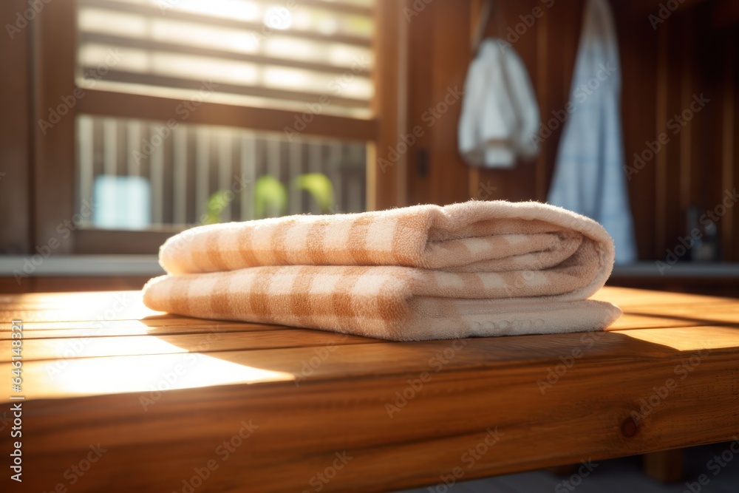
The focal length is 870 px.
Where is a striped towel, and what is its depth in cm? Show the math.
Position in the image: (394, 271)
Edge pixels: (147, 286), (609, 271)
Size in pixels = √((609 - 147)² + (286 - 271)²) = 462 px
Real size ≈ 38.0 cm
Depth = focal length × real size / size in pixels = 870 × 38.0 / 462 = 71.6 cm
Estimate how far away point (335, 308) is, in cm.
70.5
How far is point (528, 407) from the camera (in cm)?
66.1
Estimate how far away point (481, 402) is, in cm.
65.5
